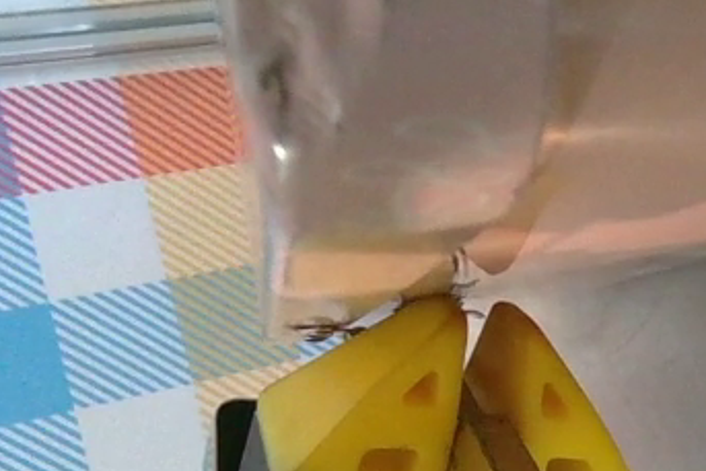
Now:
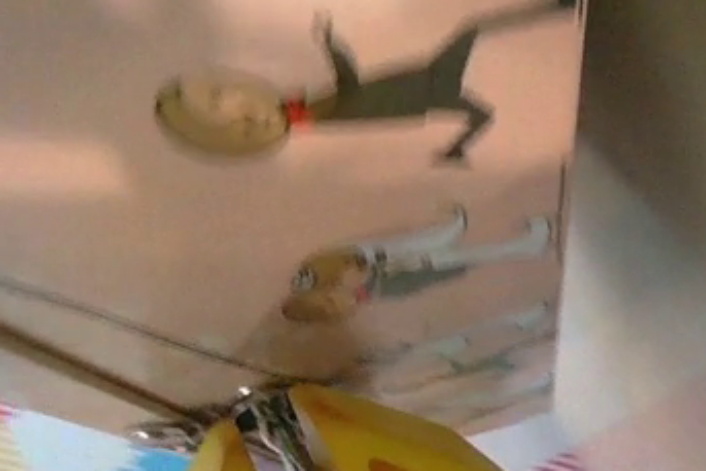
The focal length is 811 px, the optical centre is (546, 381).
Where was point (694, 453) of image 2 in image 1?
out of view
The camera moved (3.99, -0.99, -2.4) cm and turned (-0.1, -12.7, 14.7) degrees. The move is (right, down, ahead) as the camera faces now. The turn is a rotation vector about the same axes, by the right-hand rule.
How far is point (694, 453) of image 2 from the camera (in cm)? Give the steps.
Match in image 1: out of view, so can't triangulate
Depth: about 28.5 cm
